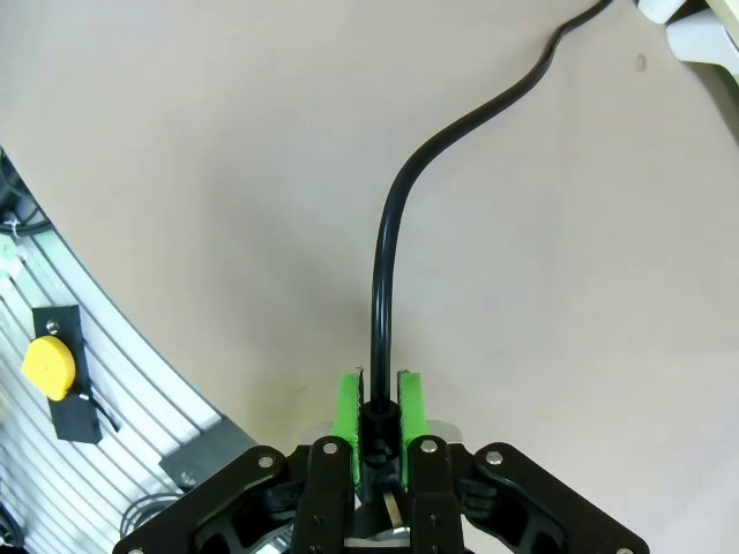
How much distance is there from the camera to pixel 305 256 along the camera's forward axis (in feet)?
0.720

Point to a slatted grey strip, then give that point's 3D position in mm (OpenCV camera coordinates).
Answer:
(105, 347), at (-263, 61, 356)

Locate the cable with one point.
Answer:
(387, 231)

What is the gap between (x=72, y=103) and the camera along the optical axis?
0.198m

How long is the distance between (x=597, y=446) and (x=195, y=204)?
29.9cm

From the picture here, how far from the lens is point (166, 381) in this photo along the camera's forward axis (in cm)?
36.2

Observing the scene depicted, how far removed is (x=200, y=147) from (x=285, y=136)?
1.90 inches

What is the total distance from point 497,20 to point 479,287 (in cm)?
16.4

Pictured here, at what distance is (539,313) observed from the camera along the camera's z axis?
231mm

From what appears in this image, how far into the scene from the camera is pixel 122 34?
0.640ft

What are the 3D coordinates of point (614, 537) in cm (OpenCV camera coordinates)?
(5.0, 5.2, 6.4)

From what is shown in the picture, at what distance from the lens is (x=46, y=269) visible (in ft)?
1.123

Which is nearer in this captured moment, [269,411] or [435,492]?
[435,492]

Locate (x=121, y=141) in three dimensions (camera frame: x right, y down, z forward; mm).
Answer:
(-145, -85, 204)

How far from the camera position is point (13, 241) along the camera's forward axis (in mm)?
326

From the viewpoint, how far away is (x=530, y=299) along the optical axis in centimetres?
23.0

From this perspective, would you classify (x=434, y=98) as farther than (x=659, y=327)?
No

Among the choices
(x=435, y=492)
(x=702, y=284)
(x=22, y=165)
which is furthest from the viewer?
(x=702, y=284)

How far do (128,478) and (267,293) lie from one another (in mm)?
330
